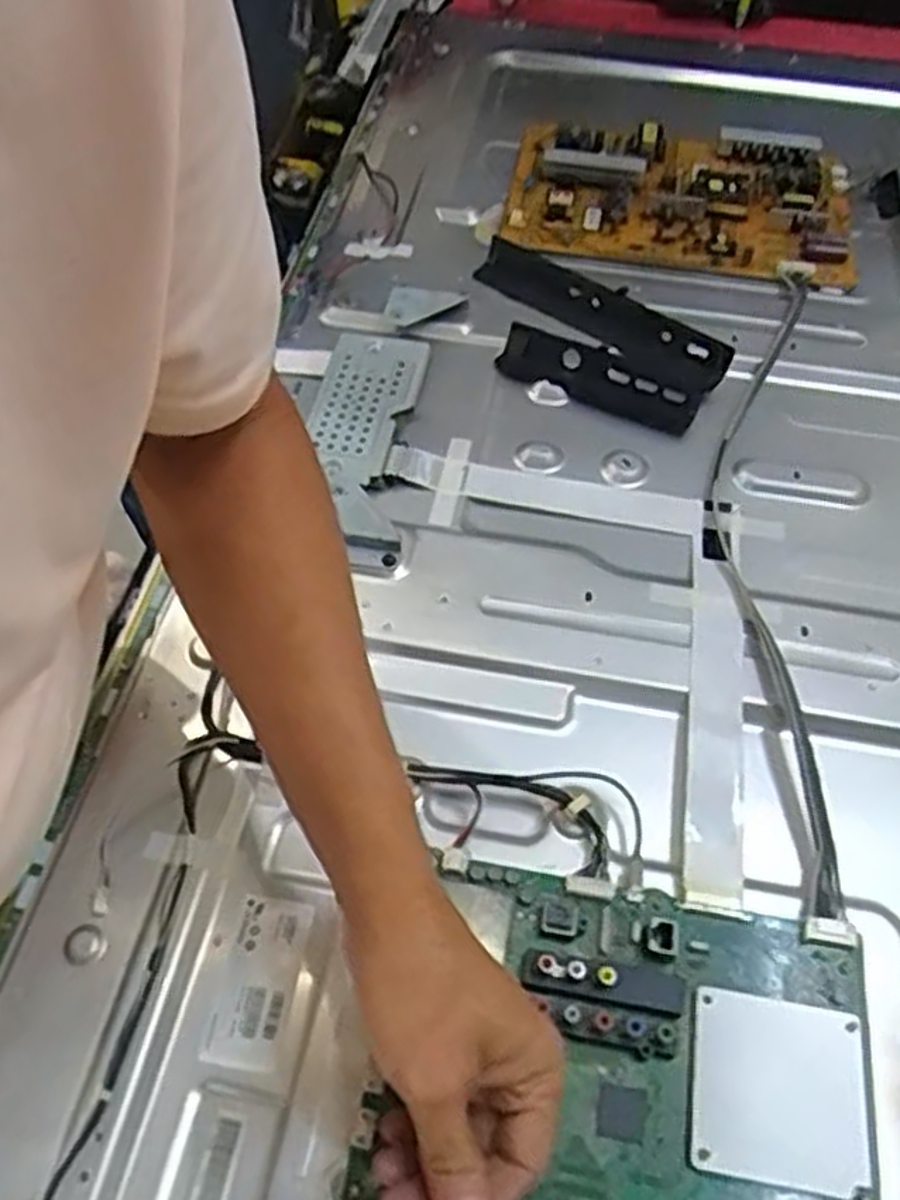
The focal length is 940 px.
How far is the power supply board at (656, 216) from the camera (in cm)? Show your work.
Opposite edges: (511, 177), (851, 220)
Physical size ≈ 29.7 cm
Size in the image = √((851 − 511)² + (220 − 177)²) = 343 px
Depth = focal length × physical size / size in the image = 940 × 29.7 / 343 = 81.4 cm
